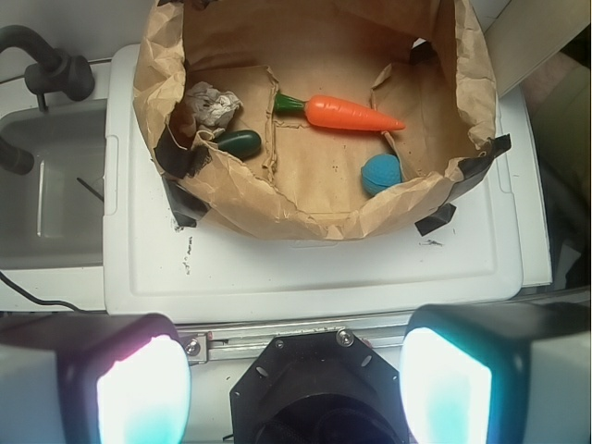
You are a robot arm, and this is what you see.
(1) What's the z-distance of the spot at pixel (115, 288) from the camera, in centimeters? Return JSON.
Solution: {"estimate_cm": 30.4}
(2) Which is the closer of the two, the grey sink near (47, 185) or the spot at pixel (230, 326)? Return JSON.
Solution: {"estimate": "spot at pixel (230, 326)"}
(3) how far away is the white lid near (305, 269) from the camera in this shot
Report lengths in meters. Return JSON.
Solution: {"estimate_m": 0.295}
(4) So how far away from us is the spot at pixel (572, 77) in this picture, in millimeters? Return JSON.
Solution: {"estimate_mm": 425}
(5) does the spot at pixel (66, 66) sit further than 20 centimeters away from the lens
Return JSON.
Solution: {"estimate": true}
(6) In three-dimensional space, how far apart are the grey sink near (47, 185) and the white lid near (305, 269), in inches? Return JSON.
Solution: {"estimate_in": 13.3}
